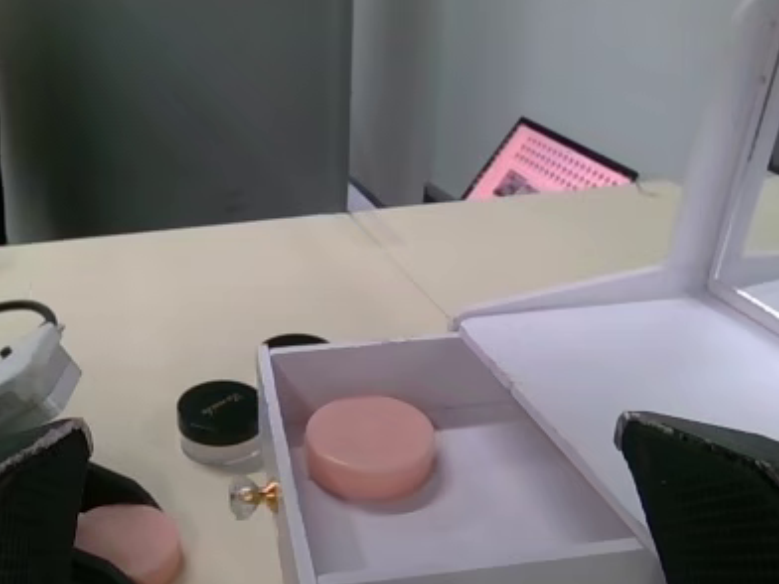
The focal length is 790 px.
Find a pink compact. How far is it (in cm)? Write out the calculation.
Pixel: (368, 445)
Endpoints: (307, 447), (434, 447)
Size in pixels = 434 - 307 = 127 px
Physical size ≈ 5.0 cm
Depth = focal length · physical size / size in pixels = 790 · 5.0 / 127 = 31.1 cm
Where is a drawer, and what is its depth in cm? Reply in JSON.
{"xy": [505, 565], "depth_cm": 21.6}
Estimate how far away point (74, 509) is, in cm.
9.5
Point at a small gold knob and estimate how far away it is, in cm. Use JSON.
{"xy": [249, 495], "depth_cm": 27.7}
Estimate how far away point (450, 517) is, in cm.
29.4
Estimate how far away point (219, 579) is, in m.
0.357
